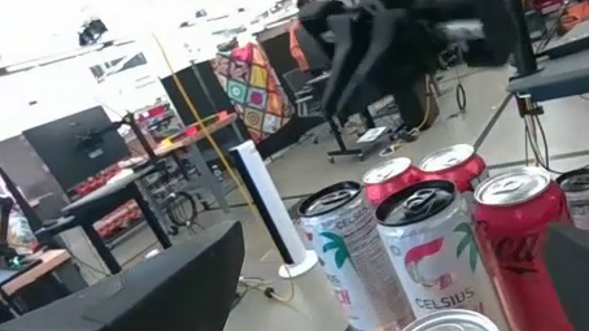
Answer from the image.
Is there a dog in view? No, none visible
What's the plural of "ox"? Oxen
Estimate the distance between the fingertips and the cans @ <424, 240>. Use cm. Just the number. 13.5
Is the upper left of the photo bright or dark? Very bright, washed out
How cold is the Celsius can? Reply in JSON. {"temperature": null, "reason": "can't tell from a photo"}
